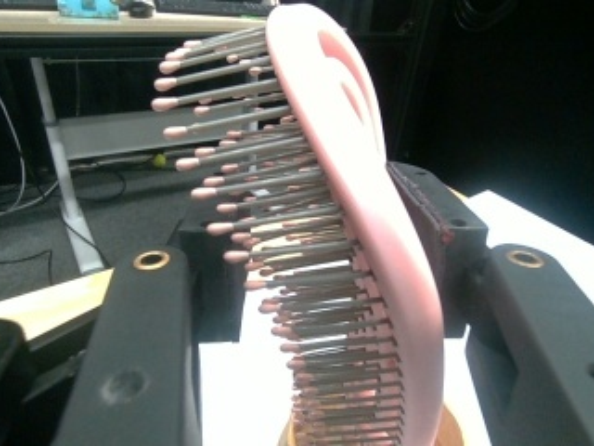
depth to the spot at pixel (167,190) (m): 1.8
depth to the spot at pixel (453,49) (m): 1.3
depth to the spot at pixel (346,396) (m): 0.1
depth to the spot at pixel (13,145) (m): 1.3
